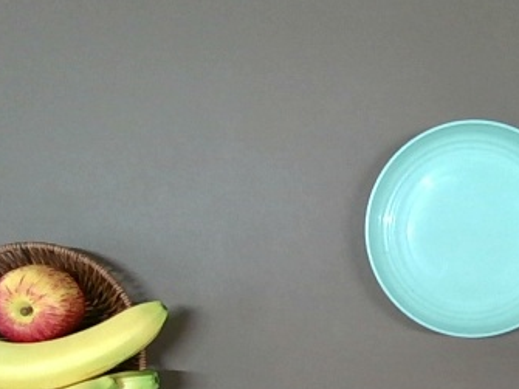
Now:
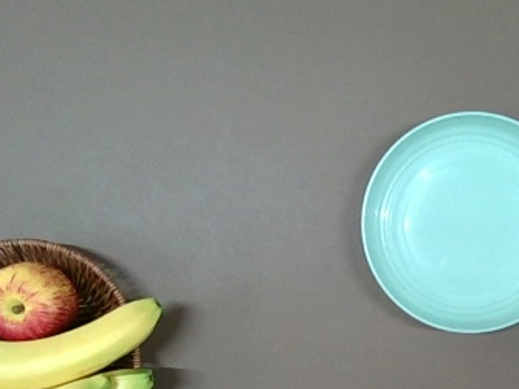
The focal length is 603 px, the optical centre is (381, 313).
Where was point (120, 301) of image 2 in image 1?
[126, 304]
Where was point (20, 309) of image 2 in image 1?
[29, 311]
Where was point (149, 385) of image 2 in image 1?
[154, 387]
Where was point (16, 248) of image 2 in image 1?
[24, 251]
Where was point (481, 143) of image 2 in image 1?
[483, 151]
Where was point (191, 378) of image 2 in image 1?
[196, 381]
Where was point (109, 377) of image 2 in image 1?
[115, 379]
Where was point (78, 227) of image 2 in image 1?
[85, 230]
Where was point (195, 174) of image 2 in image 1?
[202, 179]
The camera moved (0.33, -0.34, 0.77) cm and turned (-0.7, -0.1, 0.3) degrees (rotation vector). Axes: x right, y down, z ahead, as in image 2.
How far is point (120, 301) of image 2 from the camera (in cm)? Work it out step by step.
Same point in image 1: (126, 304)
Lens distortion: small
Without the rotation = (126, 304) rotated by (0.7, 0.1, -0.3) degrees = (127, 298)
Parallax in x = 127 − 120 = 7 px, too small to triangulate
Depth by eye ≈ 54.1 cm
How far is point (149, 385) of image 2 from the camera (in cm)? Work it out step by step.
Same point in image 1: (154, 387)
Lens distortion: small
Without the rotation = (154, 387) rotated by (0.7, 0.1, -0.3) degrees = (156, 381)
Parallax in x = 156 − 149 = 7 px, too small to triangulate
Depth by eye ≈ 53.4 cm
